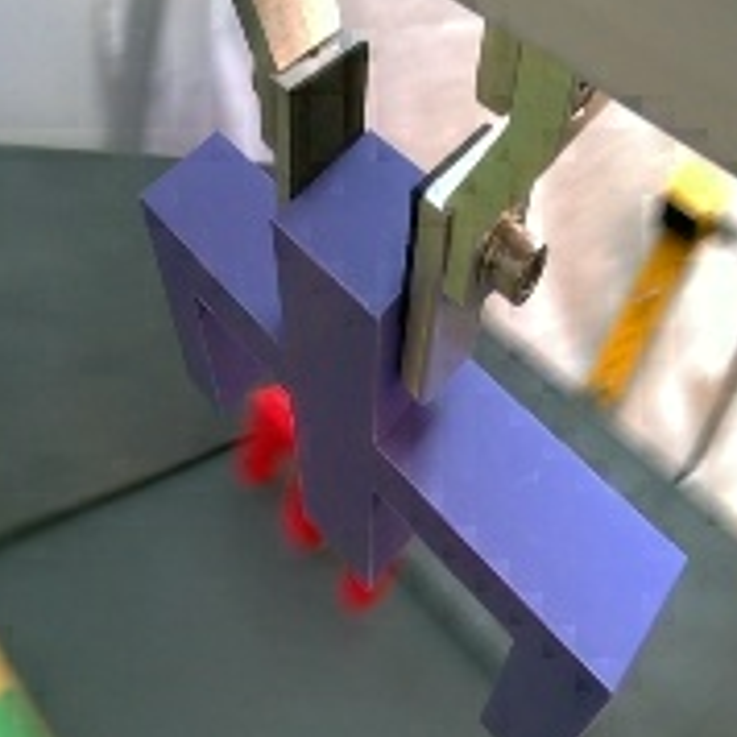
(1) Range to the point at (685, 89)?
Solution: 0.068 meters
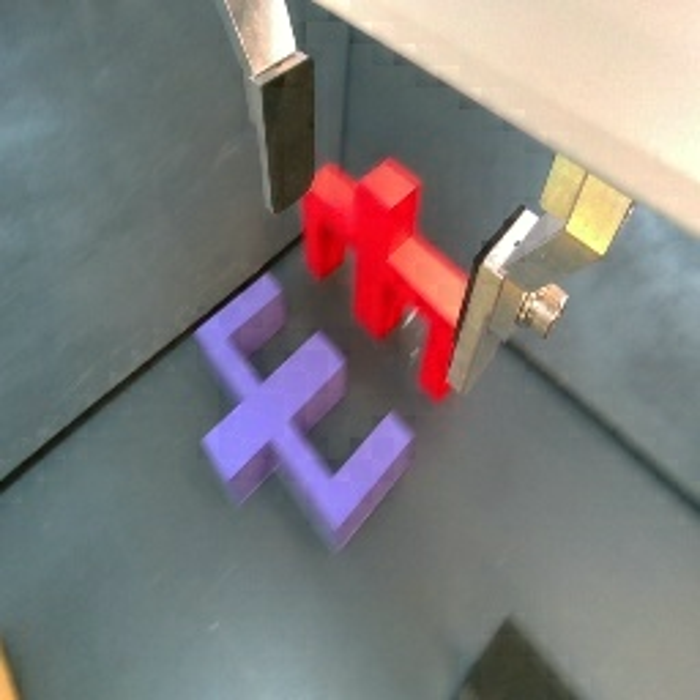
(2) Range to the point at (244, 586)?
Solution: 0.264 meters
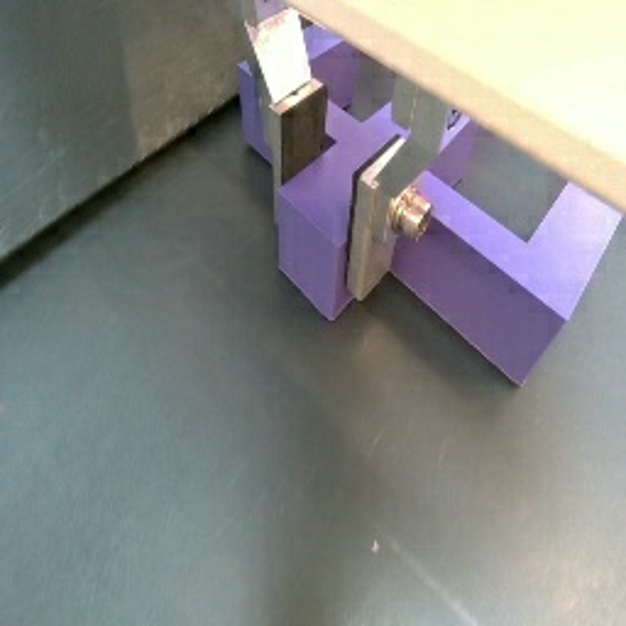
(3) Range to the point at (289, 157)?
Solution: 0.150 meters
